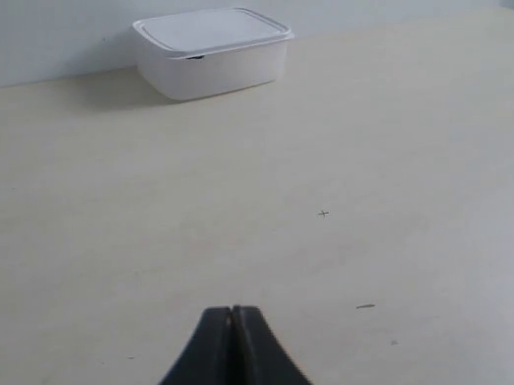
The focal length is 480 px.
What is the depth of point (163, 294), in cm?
34.7
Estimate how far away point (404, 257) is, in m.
0.384
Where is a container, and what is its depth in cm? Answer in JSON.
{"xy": [210, 51], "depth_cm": 56.3}
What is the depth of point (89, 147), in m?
0.503
